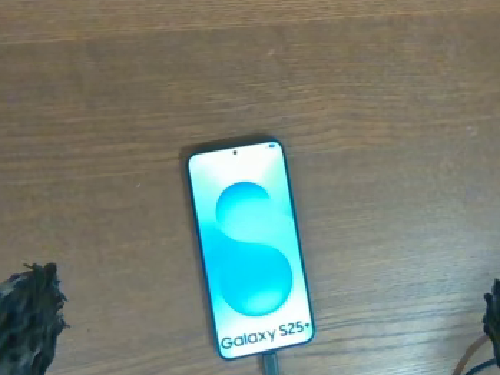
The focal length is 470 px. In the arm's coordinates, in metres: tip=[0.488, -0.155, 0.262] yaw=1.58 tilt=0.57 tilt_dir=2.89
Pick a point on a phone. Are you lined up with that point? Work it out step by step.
Phone: at (235, 172)
Where the gripper would land: (225, 211)
Error right in the image ≈ 0.007 m
Error up in the image ≈ 0.029 m
Image right, in the arm's axes = (cos(yaw), sin(yaw)) = (cos(1.58), sin(1.58)) = (-0.009, 1.000)
Image up, in the arm's axes = (-sin(yaw), cos(yaw)) = (-1.000, -0.009)
Move = error right · image right + error up · image up = 0.007 · (-0.009, 1.000) + 0.029 · (-1.000, -0.009) = (-0.029, 0.007) m
Goal = tip + move = (0.488, -0.155) + (-0.029, 0.007) = (0.459, -0.148) m
Length of the move = √((-0.029)² + 0.007²) = 0.030 m
Lined up (within 0.02 m)? 0.030 ≥ 0.02, so no
